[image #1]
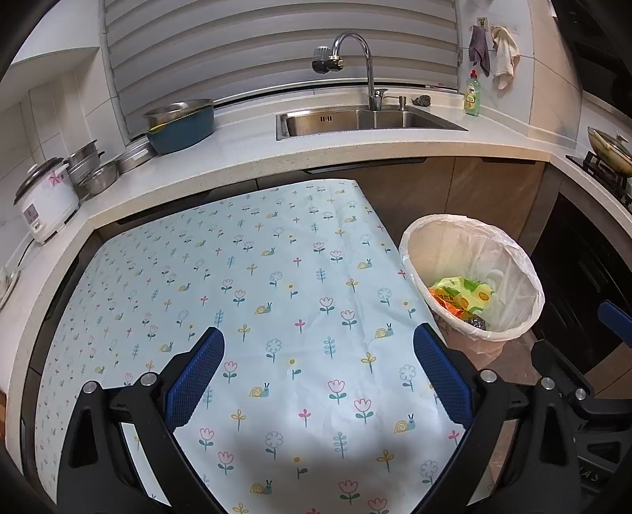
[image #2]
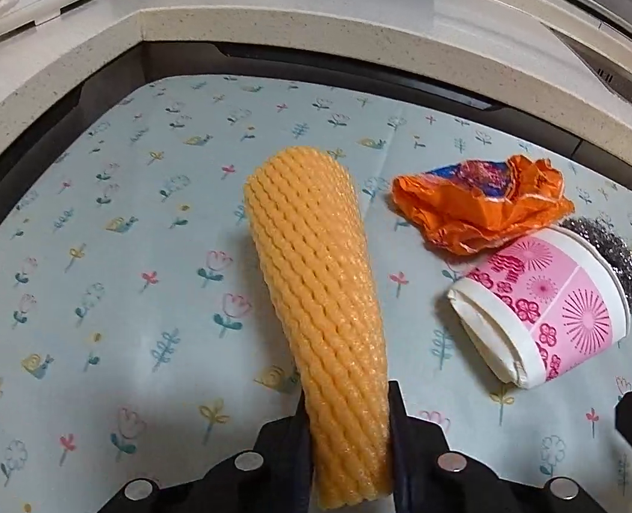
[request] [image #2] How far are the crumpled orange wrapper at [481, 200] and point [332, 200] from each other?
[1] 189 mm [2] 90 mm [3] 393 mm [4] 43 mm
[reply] [2]
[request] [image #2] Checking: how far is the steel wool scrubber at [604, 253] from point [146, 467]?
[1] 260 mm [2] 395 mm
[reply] [1]
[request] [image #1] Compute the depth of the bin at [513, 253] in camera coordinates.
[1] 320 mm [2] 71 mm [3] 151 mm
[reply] [1]
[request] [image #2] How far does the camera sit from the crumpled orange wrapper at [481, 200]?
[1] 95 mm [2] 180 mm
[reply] [2]
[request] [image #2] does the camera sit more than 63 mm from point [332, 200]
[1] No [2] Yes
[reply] [2]
